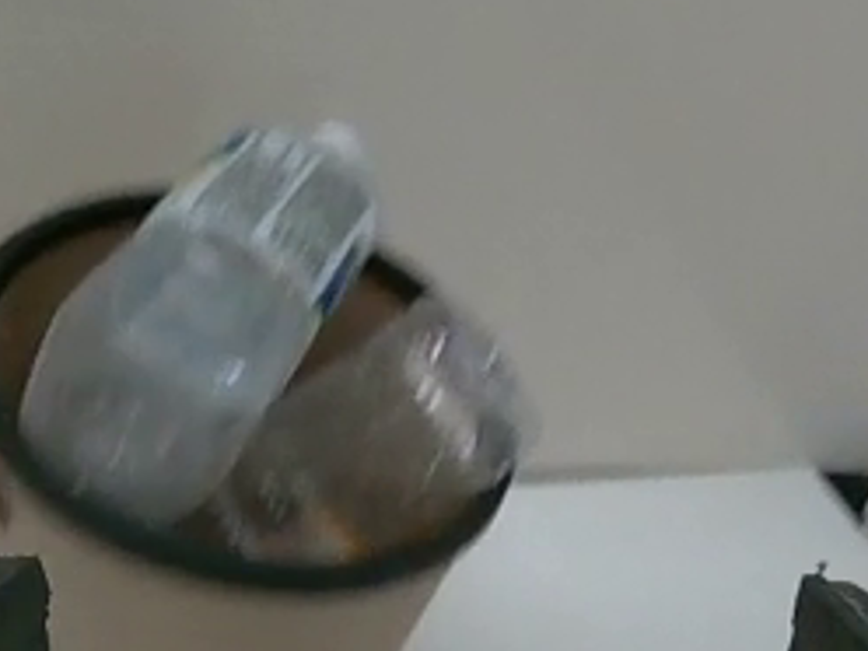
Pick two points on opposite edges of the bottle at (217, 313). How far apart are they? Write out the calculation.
Actual size ~ 6.5 cm
Edges: (119, 249), (294, 364)
Size in pixels = sqrt((294 - 119)**2 + (364 - 249)**2) = 209 px
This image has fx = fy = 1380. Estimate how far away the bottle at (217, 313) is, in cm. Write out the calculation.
Distance from the camera = focal length * actual size / size in pixels = 1380 * 6.5 / 209 = 42.9 cm
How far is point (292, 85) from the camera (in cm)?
58.9
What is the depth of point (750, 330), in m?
0.844
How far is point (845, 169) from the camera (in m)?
0.767
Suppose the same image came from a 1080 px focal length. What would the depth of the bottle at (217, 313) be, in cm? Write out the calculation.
Distance from the camera = focal length * actual size / size in pixels = 1080 * 6.5 / 209 = 33.6 cm
